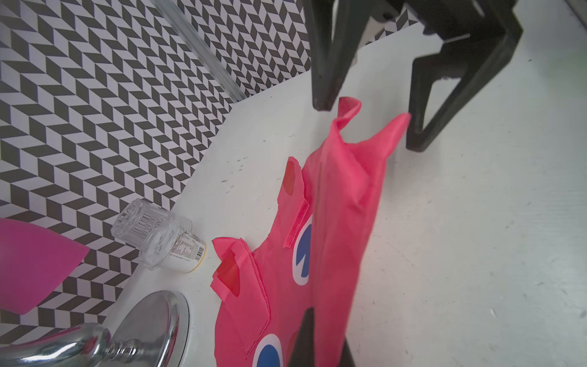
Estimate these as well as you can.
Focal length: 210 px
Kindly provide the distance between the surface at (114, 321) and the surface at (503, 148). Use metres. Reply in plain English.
The straight-line distance between the surface at (114, 321) and the surface at (503, 148) is 0.587 m.
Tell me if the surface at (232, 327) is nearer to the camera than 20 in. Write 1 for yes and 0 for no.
1
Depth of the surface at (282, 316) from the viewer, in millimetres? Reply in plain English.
The camera is separated from the surface at (282, 316) by 206 mm.
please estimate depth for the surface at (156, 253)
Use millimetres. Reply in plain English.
The depth of the surface at (156, 253) is 279 mm.
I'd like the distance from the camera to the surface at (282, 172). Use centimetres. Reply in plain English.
The z-distance from the camera to the surface at (282, 172) is 33.5 cm.
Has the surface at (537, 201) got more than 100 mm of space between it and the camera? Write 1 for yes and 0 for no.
1
